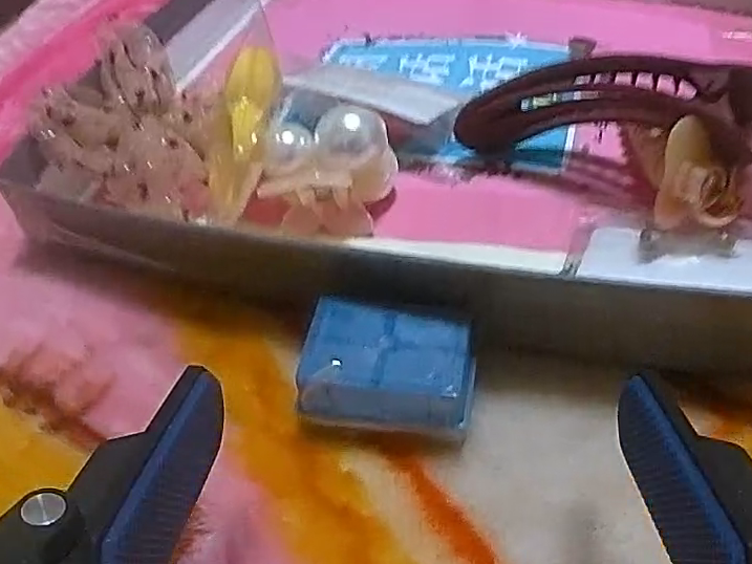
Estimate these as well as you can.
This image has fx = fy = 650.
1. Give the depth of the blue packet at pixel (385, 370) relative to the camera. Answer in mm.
152 mm
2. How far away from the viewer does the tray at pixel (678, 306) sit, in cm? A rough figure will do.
14 cm
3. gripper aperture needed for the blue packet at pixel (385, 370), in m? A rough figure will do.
0.04 m
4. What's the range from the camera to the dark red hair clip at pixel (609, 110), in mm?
196 mm
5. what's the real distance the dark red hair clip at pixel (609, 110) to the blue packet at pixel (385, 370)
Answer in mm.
108 mm
